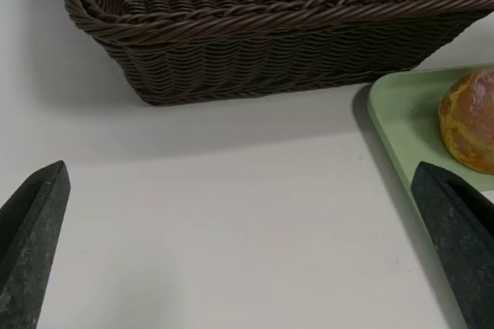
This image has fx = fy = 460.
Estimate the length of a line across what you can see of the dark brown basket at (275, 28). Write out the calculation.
Actual size ~ 25.7 cm
Opposite edges: (72, 19), (477, 19)
Size in pixels = 477 - 72 = 405 px
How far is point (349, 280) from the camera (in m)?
0.27
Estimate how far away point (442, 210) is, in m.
0.10
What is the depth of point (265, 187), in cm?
31.0
